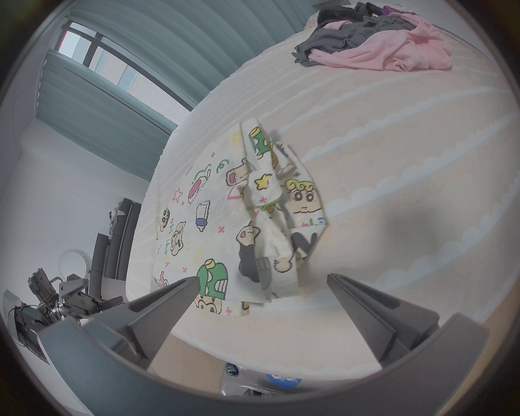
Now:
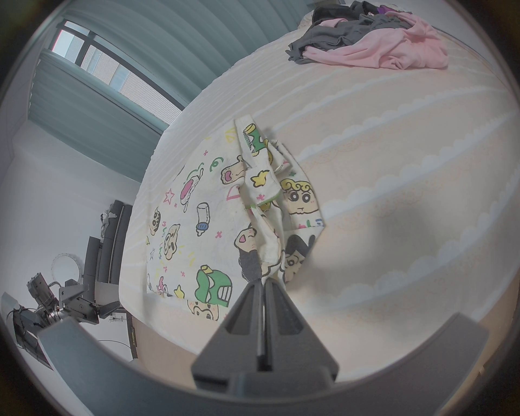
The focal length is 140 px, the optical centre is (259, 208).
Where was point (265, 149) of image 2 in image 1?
[269, 153]
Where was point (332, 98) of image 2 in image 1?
[337, 101]
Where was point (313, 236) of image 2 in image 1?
[315, 234]
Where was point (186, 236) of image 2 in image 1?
[193, 234]
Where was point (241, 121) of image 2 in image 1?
[247, 124]
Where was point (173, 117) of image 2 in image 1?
[181, 117]
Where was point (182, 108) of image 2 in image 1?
[190, 109]
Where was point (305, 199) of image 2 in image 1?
[309, 198]
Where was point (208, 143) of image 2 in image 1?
[217, 144]
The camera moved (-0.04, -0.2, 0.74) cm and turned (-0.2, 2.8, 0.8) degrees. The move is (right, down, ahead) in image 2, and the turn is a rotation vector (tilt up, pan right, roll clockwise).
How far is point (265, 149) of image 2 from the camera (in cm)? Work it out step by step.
In image 1: (269, 153)
Lens distortion: small
With the camera's turn undone = (269, 153) rotated by (0.2, -2.8, -0.8) degrees = (261, 152)
Shift in x = 261 - 265 = -4 px, too small to triangulate
Depth ≈ 14.4 cm
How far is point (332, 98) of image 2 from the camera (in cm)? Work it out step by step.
In image 1: (337, 101)
Lens distortion: too large to triangulate
Depth ≈ 15.8 cm
